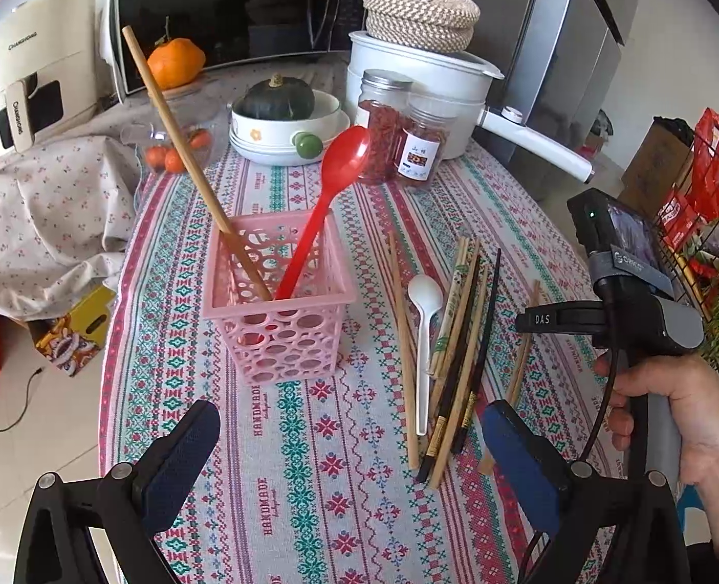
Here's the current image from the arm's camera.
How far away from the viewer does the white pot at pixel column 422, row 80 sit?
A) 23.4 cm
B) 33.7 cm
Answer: B) 33.7 cm
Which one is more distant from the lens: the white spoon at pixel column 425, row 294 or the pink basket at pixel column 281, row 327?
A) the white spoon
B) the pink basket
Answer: A) the white spoon
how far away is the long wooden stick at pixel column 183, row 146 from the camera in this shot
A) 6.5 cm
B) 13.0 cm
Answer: B) 13.0 cm
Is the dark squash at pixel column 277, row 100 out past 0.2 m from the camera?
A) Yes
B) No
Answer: A) Yes
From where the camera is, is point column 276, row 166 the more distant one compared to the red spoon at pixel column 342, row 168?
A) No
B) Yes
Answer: B) Yes
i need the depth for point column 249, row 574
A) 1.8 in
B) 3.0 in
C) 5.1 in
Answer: C) 5.1 in
